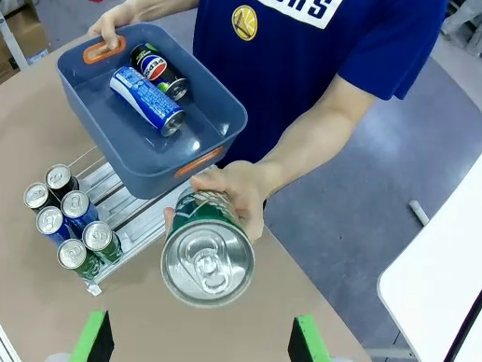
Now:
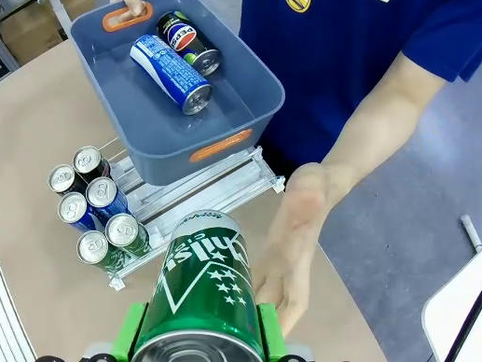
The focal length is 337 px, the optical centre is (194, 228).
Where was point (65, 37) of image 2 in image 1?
[15, 66]
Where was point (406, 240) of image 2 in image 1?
[359, 230]
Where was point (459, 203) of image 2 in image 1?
[406, 190]
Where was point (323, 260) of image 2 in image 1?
[279, 248]
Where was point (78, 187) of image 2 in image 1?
[51, 203]
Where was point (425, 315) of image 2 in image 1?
[380, 285]
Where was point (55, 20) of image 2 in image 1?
[5, 49]
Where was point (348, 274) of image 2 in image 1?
[306, 269]
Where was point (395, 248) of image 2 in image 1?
[349, 239]
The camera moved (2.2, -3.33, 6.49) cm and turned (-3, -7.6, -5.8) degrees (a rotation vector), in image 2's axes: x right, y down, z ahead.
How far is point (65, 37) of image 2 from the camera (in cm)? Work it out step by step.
In image 1: (15, 66)
Lens distortion: too large to triangulate
Depth by eye ≈ 171.4 cm
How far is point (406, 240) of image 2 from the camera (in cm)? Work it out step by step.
In image 1: (359, 230)
Lens distortion: too large to triangulate
Depth by eye ≈ 147.8 cm
